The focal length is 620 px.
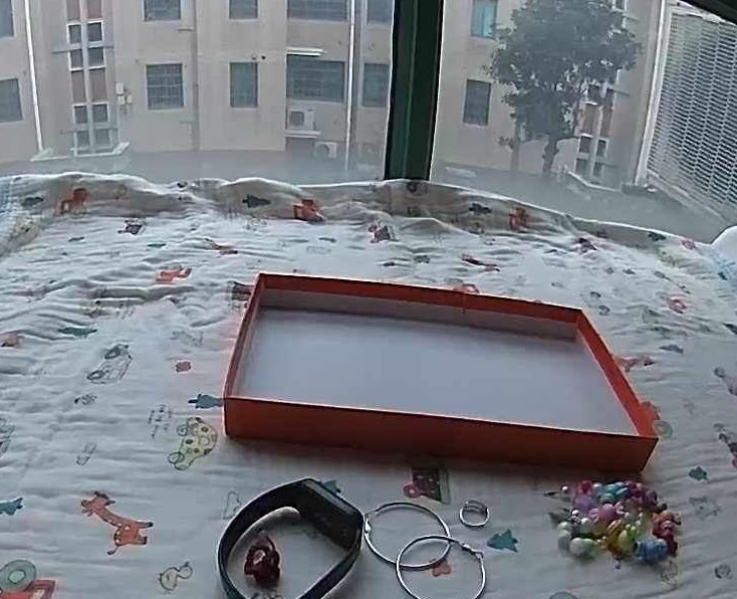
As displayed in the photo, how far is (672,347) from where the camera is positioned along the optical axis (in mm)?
596

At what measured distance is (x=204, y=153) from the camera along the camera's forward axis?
75.0 cm

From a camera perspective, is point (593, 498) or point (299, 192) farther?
point (299, 192)

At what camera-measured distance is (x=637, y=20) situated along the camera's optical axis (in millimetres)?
747

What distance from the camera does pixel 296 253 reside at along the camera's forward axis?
65.4cm

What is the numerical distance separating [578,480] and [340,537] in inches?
7.05

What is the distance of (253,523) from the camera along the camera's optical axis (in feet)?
1.025

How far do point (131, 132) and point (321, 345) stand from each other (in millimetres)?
422

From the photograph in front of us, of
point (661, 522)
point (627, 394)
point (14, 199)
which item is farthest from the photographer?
point (14, 199)

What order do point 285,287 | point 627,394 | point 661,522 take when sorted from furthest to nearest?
point 285,287 > point 627,394 > point 661,522

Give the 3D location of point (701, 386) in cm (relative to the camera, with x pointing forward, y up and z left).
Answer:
(53.2, -6.3, -32.6)

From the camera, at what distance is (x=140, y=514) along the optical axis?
31.1cm

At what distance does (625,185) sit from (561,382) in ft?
1.603

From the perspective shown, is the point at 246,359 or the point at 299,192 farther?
the point at 299,192

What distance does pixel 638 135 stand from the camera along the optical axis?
0.825 meters

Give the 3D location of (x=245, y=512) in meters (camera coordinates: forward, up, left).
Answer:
(0.305, -0.111, 0.063)

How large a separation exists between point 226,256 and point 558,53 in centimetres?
51.9

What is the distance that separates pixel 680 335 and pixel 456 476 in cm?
38.9

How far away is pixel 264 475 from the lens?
0.354 metres

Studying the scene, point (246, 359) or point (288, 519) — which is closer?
point (288, 519)

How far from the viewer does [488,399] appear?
1.505ft

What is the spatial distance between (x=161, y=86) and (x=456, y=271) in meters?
0.413

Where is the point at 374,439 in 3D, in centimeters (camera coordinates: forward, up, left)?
(38.5, -8.8, -0.4)
